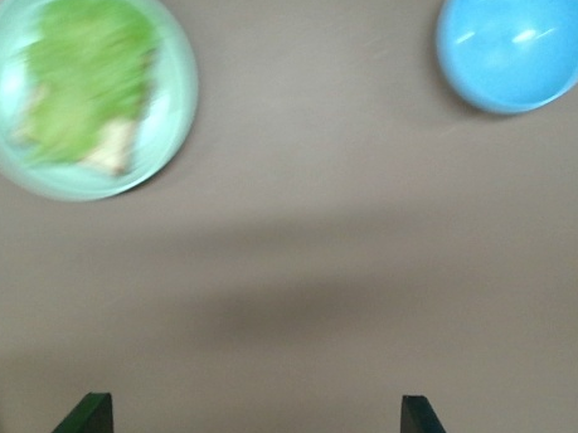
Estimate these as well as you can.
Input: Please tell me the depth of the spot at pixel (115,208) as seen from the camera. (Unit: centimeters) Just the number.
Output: 48.4
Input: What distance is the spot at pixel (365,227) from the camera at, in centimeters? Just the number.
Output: 49.1
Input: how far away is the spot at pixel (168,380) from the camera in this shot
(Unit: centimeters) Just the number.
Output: 50.6
